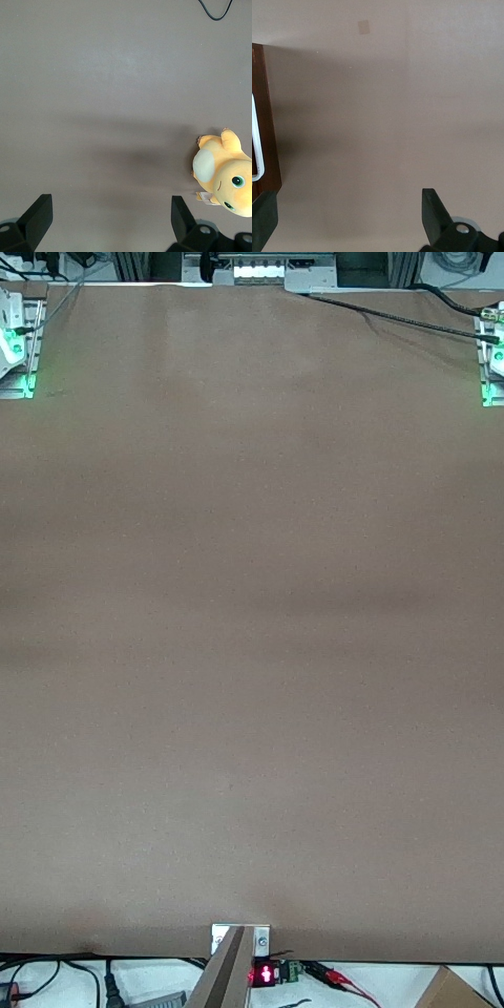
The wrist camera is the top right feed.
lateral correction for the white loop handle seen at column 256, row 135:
188 millimeters left.
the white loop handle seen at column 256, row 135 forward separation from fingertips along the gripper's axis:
283 millimeters.
